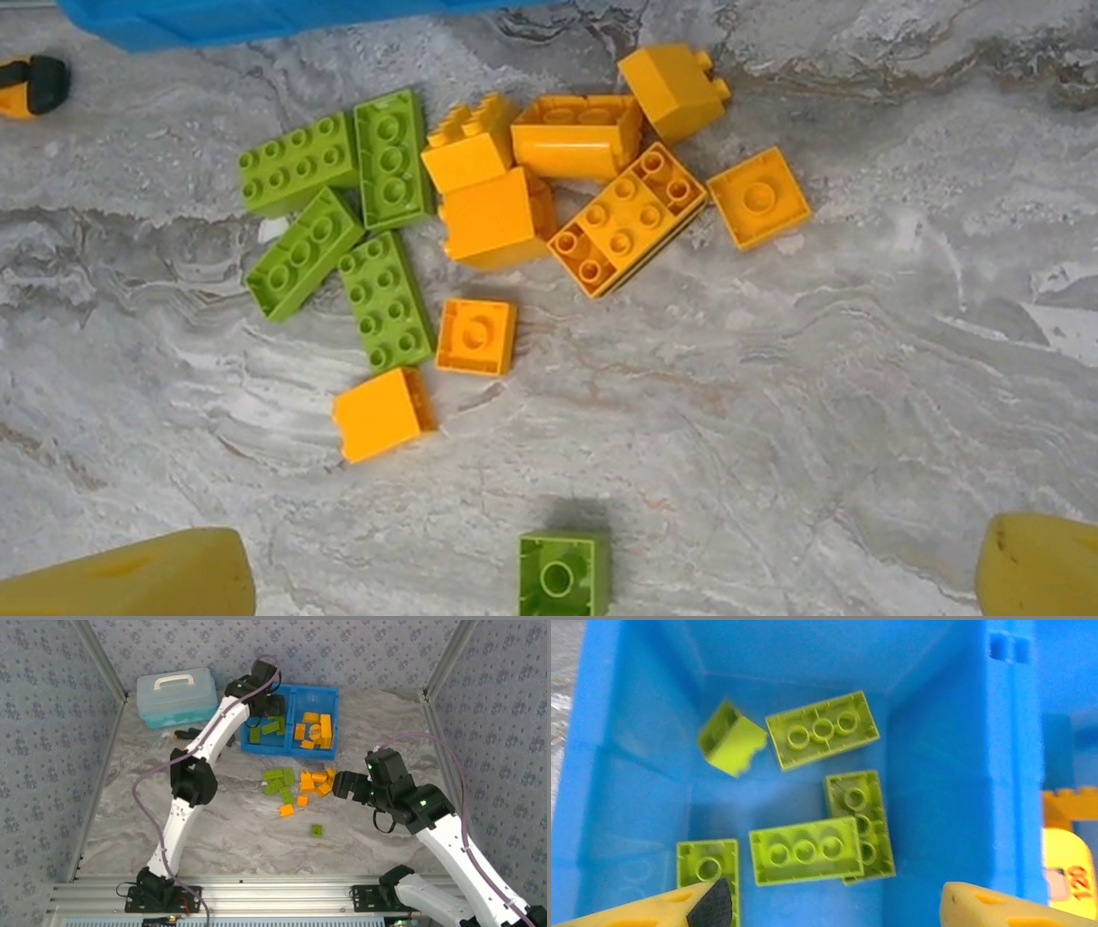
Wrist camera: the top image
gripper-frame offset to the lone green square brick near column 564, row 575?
Travel 1 in to the left, 6 in down and 6 in forward.
